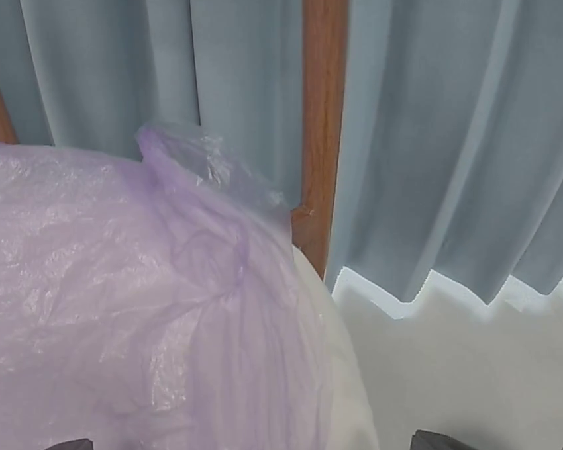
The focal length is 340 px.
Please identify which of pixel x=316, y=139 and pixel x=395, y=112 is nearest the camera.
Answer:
pixel x=316, y=139
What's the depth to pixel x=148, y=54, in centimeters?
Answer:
about 39.4 centimetres
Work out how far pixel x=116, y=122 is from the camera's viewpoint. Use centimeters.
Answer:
about 48.2 centimetres
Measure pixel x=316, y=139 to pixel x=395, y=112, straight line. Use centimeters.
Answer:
about 34.9 centimetres
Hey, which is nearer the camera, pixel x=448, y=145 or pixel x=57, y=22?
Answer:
pixel x=57, y=22
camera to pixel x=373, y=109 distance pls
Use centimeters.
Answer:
about 54.8 centimetres
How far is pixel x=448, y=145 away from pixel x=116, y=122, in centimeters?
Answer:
about 50.1 centimetres
